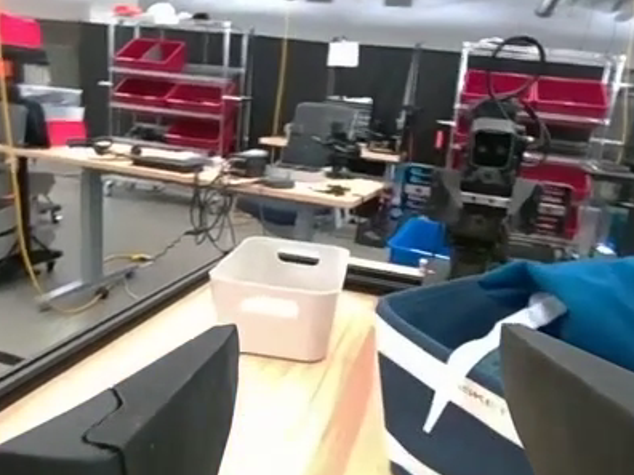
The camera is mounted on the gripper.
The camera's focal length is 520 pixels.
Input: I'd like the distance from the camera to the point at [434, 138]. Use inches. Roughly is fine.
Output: 183 in
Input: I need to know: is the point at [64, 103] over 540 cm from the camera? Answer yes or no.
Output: no
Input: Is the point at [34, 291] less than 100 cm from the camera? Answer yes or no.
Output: no
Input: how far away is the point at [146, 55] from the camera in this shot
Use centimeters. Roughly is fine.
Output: 491 cm
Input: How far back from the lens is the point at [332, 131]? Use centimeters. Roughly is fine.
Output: 282 cm
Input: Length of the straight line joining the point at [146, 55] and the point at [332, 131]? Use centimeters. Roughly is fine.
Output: 290 cm
